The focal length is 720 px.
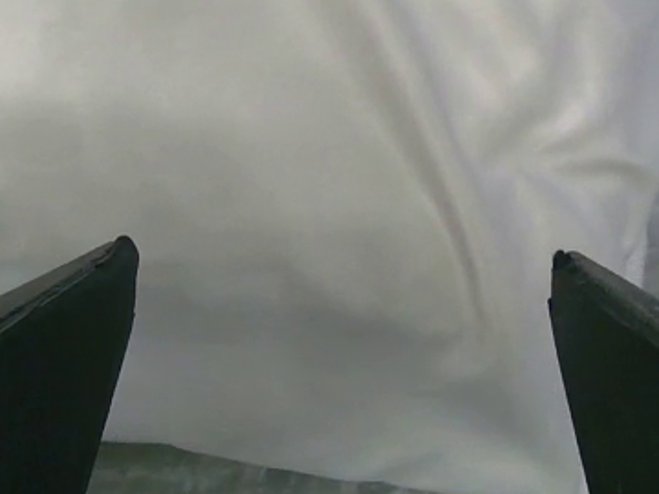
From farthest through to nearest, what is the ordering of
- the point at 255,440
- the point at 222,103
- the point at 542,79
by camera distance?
the point at 255,440
the point at 542,79
the point at 222,103

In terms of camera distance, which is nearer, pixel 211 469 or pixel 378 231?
pixel 378 231

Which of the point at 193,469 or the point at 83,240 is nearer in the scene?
the point at 83,240

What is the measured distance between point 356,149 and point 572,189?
0.322 ft

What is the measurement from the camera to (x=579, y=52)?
280mm

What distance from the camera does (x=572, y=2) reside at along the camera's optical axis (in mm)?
279

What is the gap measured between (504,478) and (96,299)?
27.7 cm

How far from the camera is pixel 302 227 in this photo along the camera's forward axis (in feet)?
0.826

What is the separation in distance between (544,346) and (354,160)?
12.4 cm

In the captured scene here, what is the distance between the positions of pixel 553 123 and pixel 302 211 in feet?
0.354

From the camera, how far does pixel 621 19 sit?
295 millimetres

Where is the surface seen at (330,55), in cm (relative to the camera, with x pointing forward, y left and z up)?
(23.8, 0.0, 6.5)

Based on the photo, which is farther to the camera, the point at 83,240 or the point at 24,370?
the point at 83,240

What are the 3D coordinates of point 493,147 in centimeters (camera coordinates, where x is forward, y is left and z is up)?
(26.6, -6.2, 3.8)

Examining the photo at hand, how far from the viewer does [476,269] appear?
273mm

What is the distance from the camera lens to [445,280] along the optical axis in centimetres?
27.3

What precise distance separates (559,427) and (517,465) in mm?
28

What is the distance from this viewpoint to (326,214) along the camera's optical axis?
0.252 metres

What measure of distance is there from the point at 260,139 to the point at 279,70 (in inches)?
0.95

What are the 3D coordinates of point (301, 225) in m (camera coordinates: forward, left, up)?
(0.251, 0.010, 0.008)

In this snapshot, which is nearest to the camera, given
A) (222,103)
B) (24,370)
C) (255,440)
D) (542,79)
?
(24,370)

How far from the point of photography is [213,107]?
23.5 cm

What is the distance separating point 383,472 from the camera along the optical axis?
0.345 metres
